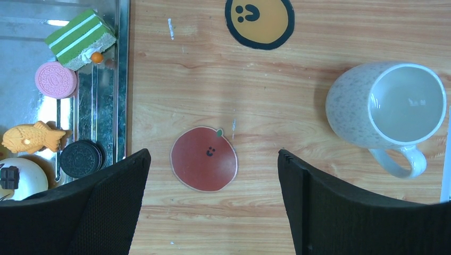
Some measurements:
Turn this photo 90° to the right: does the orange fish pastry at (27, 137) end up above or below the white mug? above
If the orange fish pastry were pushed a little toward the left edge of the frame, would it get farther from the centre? yes
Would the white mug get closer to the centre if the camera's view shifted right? yes
